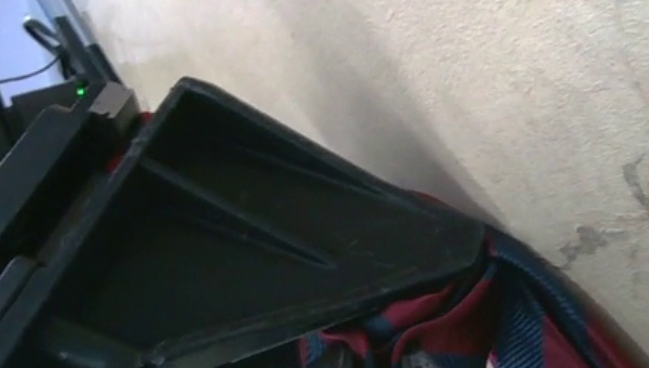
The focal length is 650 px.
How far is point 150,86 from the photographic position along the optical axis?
1.429ft

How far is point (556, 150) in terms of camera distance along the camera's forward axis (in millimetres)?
133

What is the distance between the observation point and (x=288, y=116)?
253mm

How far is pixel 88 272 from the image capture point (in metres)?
0.140

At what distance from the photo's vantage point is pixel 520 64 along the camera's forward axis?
0.133m

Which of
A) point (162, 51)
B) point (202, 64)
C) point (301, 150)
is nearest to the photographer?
point (301, 150)

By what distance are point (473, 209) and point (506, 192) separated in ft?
0.052

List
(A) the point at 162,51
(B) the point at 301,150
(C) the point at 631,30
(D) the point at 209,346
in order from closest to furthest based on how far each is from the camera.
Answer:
(C) the point at 631,30 < (D) the point at 209,346 < (B) the point at 301,150 < (A) the point at 162,51

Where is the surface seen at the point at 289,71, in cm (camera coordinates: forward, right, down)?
(23.6, -1.2, -4.0)

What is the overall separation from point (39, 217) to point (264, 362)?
63mm

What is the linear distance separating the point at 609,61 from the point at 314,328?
8.2 cm

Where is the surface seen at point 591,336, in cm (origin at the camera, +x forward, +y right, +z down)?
(13.4, 5.8, 3.3)

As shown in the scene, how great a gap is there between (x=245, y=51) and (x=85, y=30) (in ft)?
1.152

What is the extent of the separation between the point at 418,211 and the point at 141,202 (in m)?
0.065

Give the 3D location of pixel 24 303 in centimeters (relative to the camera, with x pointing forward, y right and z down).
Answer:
(13.1, -5.8, 2.3)

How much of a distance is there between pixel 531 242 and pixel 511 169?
1.9 centimetres

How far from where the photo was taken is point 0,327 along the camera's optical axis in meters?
0.128

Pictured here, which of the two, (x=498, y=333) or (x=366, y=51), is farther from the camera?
(x=366, y=51)

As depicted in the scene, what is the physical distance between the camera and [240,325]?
0.140m

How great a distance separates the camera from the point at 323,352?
0.456 feet

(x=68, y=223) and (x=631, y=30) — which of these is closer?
(x=631, y=30)

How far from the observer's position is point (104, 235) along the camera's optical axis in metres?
0.143

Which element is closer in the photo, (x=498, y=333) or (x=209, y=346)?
(x=209, y=346)
